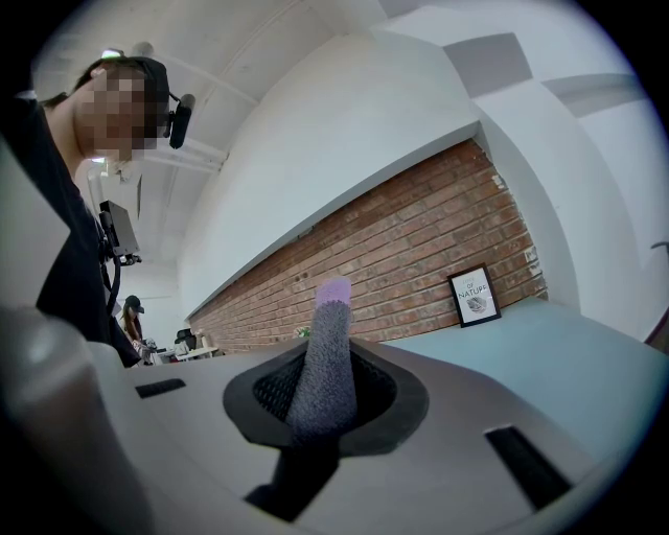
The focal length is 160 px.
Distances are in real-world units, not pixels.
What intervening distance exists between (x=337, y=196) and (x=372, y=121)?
1.280 feet

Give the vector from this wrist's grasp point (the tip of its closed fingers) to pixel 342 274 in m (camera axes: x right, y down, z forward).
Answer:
(0.070, 0.015, 0.693)

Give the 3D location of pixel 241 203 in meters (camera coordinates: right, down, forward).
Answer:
(-0.705, -0.464, 1.134)

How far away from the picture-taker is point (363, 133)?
22.98 inches

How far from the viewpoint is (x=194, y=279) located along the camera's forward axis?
6.650ft

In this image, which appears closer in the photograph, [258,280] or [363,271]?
[363,271]

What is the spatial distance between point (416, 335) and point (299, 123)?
52.36 inches

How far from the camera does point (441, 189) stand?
21.29 inches

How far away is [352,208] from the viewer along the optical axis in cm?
76.6

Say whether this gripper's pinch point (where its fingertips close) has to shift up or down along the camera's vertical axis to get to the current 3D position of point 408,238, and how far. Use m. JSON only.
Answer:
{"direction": "up", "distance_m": 0.147}

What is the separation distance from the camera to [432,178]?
558mm

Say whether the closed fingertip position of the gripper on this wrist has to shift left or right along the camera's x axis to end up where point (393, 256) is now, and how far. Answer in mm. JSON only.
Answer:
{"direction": "right", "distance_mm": 284}

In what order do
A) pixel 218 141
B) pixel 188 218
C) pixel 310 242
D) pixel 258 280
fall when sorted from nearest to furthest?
pixel 310 242
pixel 258 280
pixel 218 141
pixel 188 218

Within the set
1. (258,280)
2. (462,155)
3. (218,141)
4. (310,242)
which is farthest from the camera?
(218,141)

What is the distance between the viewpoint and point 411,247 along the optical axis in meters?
0.62

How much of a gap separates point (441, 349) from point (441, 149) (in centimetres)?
74.8

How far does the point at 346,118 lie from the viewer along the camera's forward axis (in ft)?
2.05

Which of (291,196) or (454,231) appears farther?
(291,196)

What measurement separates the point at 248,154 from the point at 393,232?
54.43 inches

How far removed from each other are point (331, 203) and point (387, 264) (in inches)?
14.66

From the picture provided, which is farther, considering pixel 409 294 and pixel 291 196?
pixel 291 196

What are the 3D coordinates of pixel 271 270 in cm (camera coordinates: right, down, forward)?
(-43.1, 6.7, 112.2)

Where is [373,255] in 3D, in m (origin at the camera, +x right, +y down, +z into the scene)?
(0.201, -0.026, 0.710)

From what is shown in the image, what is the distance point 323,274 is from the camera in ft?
2.83

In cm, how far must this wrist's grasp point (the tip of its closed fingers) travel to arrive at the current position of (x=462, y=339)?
56.6

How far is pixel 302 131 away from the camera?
78.6 centimetres

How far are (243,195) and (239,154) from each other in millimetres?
565
